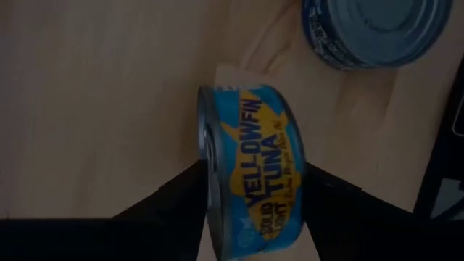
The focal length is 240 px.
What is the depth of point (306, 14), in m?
0.154
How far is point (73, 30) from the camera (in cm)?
13.5
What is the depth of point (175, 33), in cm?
14.6
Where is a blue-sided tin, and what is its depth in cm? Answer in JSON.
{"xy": [382, 32], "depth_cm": 14.0}
